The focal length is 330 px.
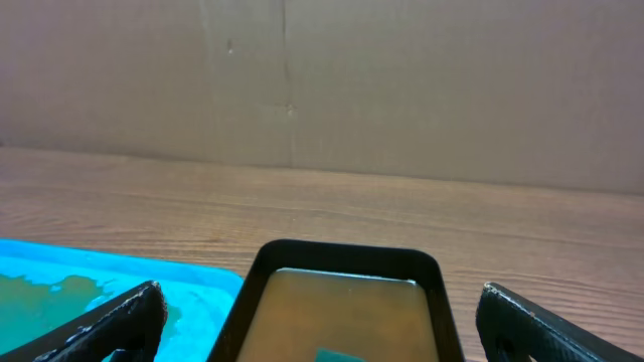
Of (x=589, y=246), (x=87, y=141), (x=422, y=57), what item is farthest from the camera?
(x=87, y=141)

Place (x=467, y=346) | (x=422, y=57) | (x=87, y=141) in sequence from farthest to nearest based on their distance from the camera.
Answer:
1. (x=87, y=141)
2. (x=422, y=57)
3. (x=467, y=346)

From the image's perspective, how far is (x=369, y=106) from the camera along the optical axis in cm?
57.9

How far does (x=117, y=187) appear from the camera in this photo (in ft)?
1.918

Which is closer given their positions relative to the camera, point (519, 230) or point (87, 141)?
point (519, 230)

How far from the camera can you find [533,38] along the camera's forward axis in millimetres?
491

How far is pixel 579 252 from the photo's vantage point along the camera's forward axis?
0.413 metres

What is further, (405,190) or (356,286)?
(405,190)

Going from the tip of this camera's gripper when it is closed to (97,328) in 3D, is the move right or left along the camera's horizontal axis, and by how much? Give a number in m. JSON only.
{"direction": "left", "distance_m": 0.046}

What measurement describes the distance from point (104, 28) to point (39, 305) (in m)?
0.511

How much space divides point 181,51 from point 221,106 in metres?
0.119

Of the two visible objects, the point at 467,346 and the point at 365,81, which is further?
the point at 365,81

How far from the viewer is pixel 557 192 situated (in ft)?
1.849

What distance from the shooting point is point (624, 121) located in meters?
0.514

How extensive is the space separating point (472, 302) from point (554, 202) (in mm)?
314

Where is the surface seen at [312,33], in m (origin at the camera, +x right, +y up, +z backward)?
(-0.011, 0.244, -0.544)

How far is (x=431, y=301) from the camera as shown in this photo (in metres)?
0.324

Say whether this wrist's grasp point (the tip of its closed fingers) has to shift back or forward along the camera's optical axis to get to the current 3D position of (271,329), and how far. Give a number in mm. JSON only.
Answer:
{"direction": "forward", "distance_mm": 207}

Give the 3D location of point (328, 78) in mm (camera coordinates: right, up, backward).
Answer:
(17, 177, -571)

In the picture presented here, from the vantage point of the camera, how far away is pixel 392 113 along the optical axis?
57.7 centimetres

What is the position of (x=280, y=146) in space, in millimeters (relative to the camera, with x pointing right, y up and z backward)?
(-76, 66, -646)

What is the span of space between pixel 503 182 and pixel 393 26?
34.0cm

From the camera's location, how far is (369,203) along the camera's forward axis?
53.1 cm

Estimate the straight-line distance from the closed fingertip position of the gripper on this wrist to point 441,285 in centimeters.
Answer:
24.6

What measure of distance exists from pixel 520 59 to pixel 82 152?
905mm

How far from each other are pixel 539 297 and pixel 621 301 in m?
0.082

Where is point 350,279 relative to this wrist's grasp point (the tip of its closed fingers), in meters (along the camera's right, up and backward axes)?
(0.035, -0.075, -0.268)
